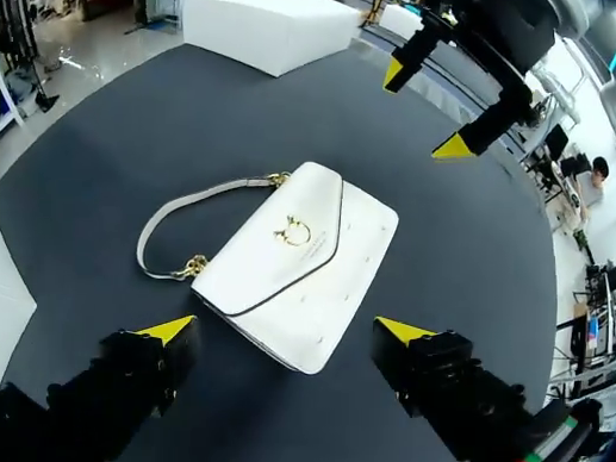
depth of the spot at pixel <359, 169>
approximately 390 mm
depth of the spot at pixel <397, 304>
approximately 304 mm
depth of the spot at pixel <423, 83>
approximately 716 mm
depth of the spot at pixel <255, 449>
approximately 181 mm
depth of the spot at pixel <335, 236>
approximately 251 mm
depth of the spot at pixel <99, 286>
approximately 203 mm
